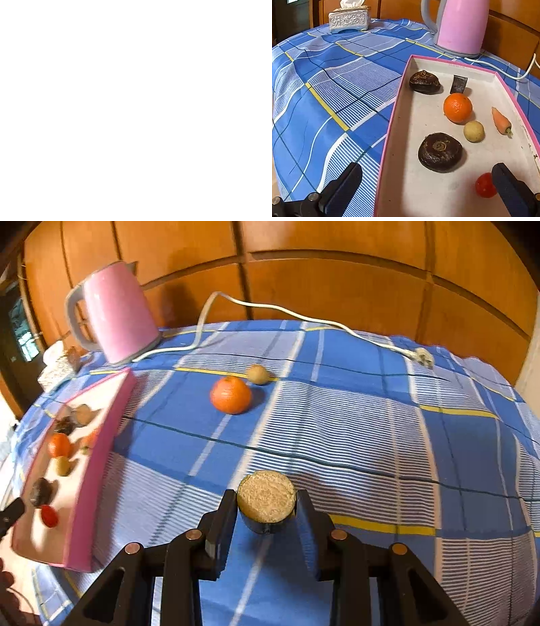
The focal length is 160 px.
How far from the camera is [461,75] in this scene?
0.983 ft

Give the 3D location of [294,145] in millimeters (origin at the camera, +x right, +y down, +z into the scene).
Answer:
(-190, 57, 206)

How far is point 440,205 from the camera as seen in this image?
0.399 feet

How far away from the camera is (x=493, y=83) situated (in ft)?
0.93

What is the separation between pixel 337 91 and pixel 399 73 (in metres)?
0.13

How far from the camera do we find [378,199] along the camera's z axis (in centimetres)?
10.3

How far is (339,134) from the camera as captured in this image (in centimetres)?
18.1

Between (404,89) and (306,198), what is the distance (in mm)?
198

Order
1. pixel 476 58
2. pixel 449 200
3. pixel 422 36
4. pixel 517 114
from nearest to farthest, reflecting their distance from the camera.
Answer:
pixel 449 200 → pixel 517 114 → pixel 476 58 → pixel 422 36

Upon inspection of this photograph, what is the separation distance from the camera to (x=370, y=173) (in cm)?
14.8

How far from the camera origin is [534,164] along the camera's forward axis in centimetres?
13.9

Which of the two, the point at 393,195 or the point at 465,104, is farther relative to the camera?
the point at 465,104

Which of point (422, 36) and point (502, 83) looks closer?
point (502, 83)

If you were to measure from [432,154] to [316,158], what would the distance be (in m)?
0.16

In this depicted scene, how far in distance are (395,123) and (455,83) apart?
123mm

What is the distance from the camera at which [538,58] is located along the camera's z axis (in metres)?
0.38

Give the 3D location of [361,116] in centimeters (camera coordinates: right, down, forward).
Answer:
(-5.9, 1.1, 20.2)

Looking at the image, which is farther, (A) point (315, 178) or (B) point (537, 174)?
(A) point (315, 178)

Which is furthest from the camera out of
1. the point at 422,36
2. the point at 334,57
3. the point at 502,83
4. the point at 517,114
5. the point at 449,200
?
the point at 422,36

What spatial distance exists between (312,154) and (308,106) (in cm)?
7.7

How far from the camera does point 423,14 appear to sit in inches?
14.05

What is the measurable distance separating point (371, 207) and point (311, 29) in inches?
33.60

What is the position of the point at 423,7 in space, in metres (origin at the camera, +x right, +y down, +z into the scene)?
(0.038, -0.265, 0.341)
